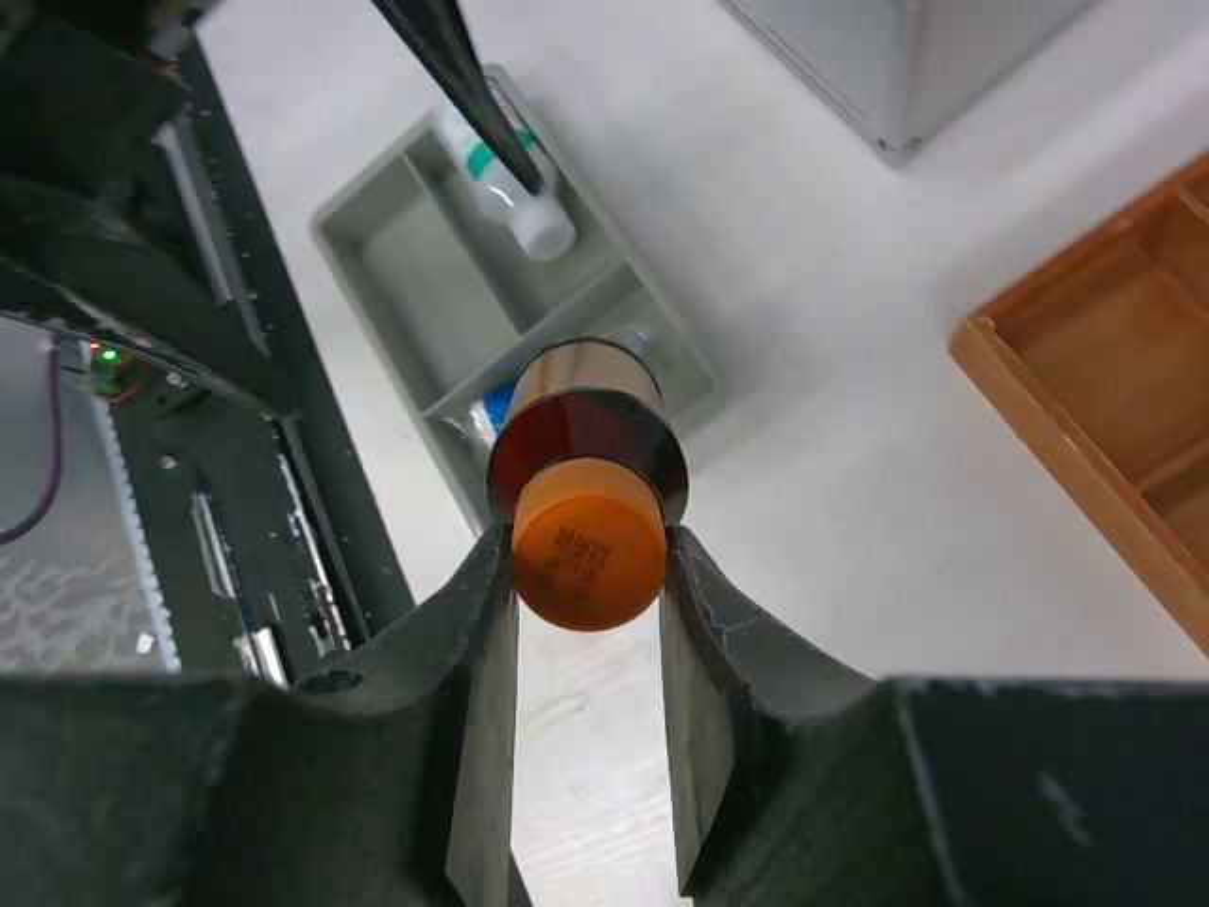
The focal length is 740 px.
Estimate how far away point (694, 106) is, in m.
0.392
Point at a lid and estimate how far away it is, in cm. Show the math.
Location: (590, 543)
Edge pixels: (589, 458), (589, 630)
Apparent span = 630 - 458 = 172 px
Real span ~ 3.1 cm
Depth = focal length * real span / apparent span = 740 * 3.1 / 172 = 13.3 cm
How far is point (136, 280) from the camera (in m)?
0.176
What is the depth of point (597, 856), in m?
0.353
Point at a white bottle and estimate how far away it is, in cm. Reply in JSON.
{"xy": [535, 218], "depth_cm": 37.0}
